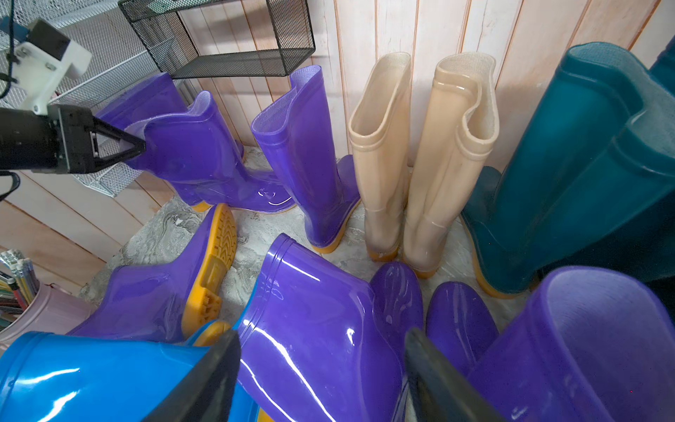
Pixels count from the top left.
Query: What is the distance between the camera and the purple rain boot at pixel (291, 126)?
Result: 289 millimeters
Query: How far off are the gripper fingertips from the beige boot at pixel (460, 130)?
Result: 189 millimeters
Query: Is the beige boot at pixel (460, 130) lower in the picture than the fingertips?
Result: no
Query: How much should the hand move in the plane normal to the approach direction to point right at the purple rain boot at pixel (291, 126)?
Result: 42 millimeters to the left, 42 millimeters up
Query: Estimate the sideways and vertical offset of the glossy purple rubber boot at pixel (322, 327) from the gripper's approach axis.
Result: 3 millimeters to the left, 118 millimeters down
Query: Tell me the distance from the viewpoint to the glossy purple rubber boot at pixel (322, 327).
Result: 237 millimeters
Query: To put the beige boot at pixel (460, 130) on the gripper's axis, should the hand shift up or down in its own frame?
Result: up
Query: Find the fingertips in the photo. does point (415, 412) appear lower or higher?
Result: lower
